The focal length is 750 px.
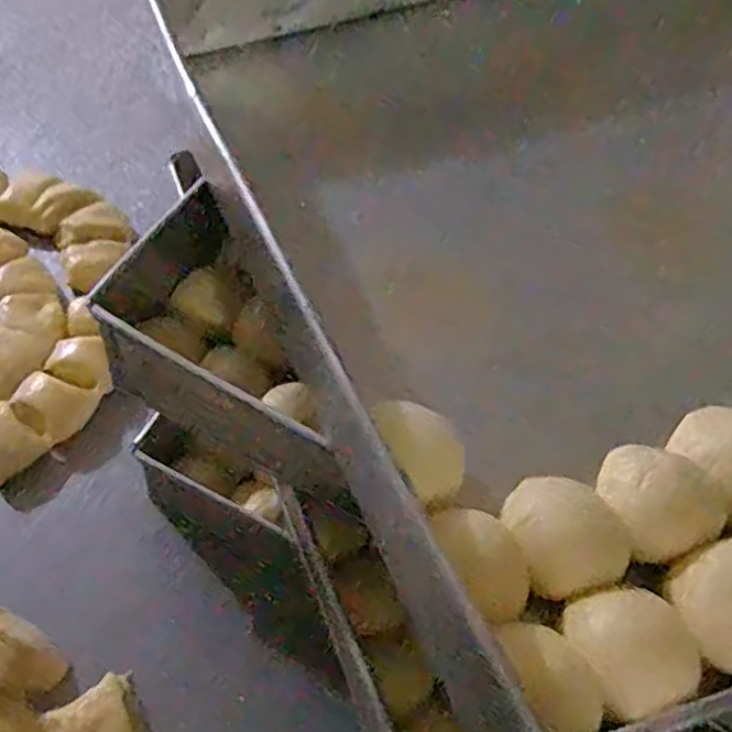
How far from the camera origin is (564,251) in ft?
1.97

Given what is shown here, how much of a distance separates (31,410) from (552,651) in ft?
1.32

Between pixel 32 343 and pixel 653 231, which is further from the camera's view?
pixel 653 231

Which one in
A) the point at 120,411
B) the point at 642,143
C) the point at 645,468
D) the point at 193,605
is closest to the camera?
the point at 645,468

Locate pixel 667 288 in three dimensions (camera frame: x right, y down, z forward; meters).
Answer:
(0.211, -0.049, 0.594)

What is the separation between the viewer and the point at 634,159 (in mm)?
576

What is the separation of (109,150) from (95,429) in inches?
12.86

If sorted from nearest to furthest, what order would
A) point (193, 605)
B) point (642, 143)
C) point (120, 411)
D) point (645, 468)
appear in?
point (645, 468)
point (193, 605)
point (120, 411)
point (642, 143)

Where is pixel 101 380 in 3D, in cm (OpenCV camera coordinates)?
(-19.2, 1.1, 52.9)

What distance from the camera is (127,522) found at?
1.581 ft

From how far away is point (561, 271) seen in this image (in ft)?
1.98

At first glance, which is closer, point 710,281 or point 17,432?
point 17,432

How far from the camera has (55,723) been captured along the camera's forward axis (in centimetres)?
37.9

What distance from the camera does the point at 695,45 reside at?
0.55 metres

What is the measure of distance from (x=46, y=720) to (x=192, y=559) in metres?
0.13

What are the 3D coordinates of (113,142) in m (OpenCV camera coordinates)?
(-0.242, -0.208, 0.729)

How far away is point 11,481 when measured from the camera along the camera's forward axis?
19.08 inches

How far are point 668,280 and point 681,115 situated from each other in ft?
0.35

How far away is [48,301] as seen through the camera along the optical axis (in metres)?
0.56

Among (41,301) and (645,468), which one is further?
(41,301)

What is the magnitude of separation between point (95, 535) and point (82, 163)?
39.9 cm

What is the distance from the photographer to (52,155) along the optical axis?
0.72m

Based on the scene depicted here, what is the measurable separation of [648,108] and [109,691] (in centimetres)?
50.8
